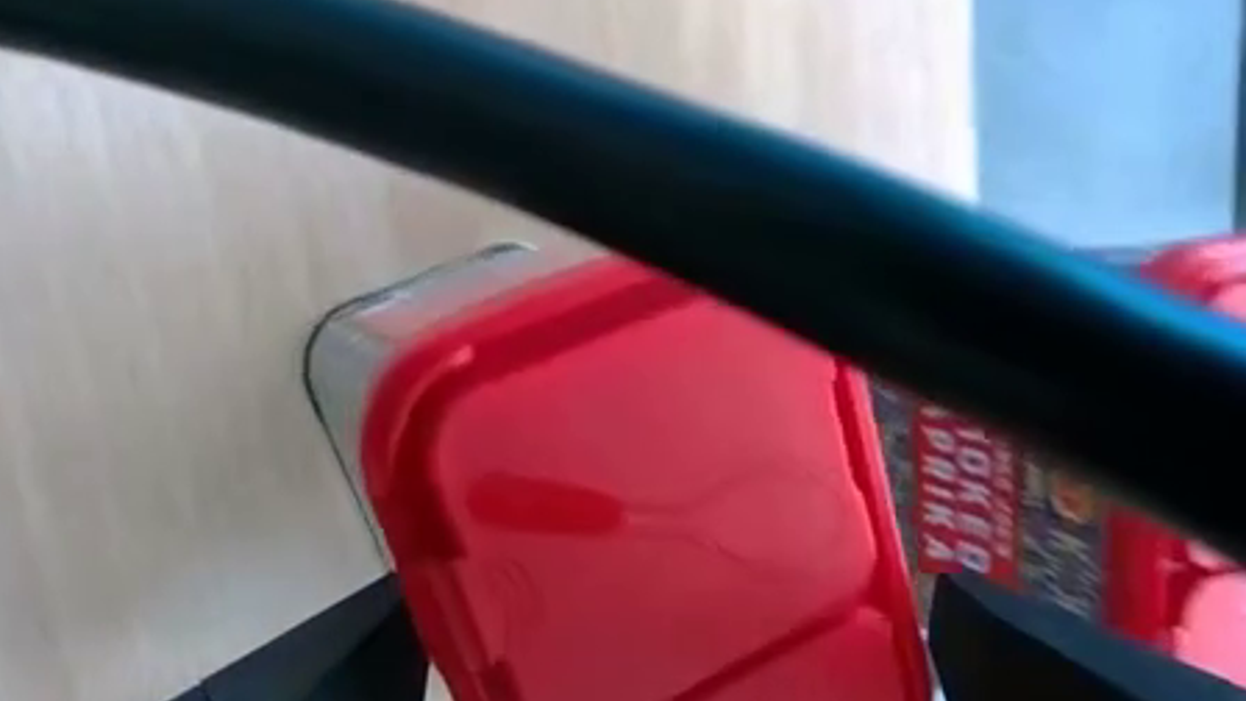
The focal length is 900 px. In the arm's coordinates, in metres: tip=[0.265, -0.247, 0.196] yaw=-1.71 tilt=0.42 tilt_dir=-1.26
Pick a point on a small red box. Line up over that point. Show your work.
Small red box: at (641, 605)
Where the gripper would land: (686, 607)
Error right in the image ≈ -0.013 m
Error up in the image ≈ 0.007 m
Image right, in the arm's axes = (cos(yaw), sin(yaw)) = (cos(-1.71), sin(-1.71)) = (-0.139, -0.990)
Image up, in the arm's axes = (-sin(yaw), cos(yaw)) = (0.990, -0.139)
Move = error right · image right + error up · image up = -0.013 · (-0.139, -0.990) + 0.007 · (0.990, -0.139) = (0.009, 0.012) m
Target = tip + move = (0.265, -0.247) + (0.009, 0.012) = (0.274, -0.235) m
Distance to move = √(0.009² + 0.012²) = 0.015 m
Lined up before the move (within 0.02 m)? 0.015 < 0.02, so yes
